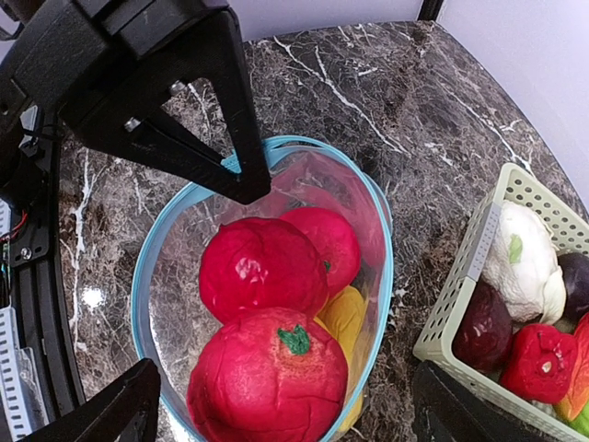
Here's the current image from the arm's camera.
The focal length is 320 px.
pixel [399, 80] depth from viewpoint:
0.415 m
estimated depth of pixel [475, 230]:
0.280 m
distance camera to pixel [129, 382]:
0.075 m
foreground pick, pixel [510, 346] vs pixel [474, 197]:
Pixel [510, 346]
